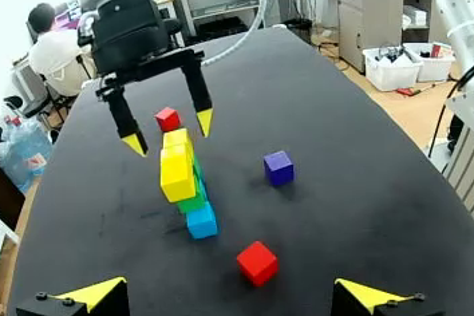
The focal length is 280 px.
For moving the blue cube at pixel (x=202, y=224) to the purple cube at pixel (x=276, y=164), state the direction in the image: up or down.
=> up
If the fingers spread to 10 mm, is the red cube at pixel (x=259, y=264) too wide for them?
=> yep
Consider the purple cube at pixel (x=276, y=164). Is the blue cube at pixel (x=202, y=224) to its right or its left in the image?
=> left
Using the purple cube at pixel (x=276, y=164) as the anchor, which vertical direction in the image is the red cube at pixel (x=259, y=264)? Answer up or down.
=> down
